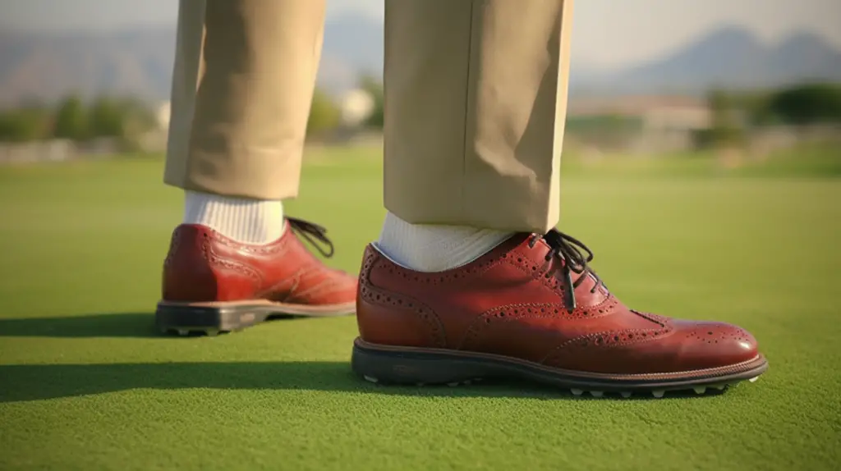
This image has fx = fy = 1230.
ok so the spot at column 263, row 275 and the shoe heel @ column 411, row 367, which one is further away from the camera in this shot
the spot at column 263, row 275
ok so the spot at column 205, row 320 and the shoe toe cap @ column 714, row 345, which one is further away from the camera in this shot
the spot at column 205, row 320
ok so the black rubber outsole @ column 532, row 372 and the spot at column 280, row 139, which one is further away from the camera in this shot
the spot at column 280, row 139
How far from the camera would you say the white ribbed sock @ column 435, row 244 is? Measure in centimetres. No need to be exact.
around 91 cm
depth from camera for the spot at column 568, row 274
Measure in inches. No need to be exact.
around 36 in
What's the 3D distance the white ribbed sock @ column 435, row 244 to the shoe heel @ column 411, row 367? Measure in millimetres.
around 92 mm
